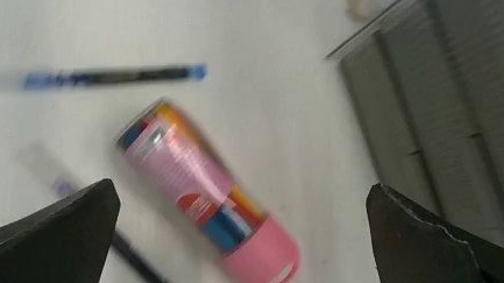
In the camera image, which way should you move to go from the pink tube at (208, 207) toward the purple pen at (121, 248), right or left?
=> left
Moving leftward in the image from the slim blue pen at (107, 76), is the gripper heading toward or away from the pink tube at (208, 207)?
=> away from
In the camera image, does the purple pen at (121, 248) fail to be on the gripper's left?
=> no
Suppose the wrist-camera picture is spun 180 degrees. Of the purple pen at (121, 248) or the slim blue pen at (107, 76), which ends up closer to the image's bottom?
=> the slim blue pen
